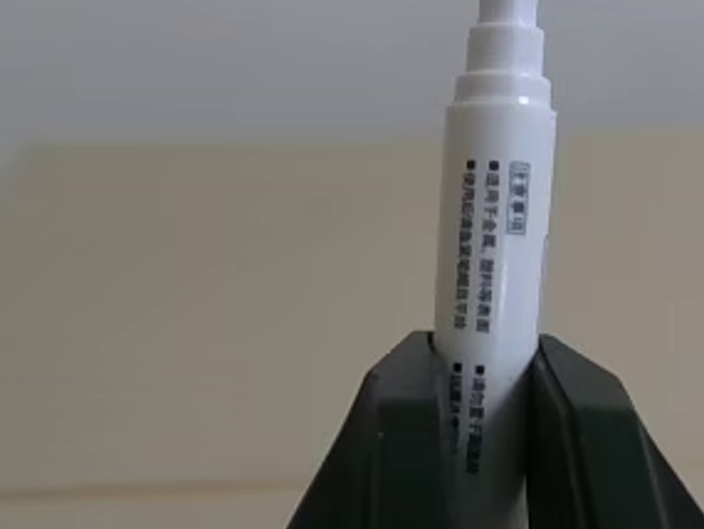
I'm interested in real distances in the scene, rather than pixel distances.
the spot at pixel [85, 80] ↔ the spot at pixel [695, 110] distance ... 52.2 cm
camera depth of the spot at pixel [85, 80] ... 82.3 cm
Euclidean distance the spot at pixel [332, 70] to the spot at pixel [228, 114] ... 9.5 cm
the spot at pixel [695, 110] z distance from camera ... 85.3 cm
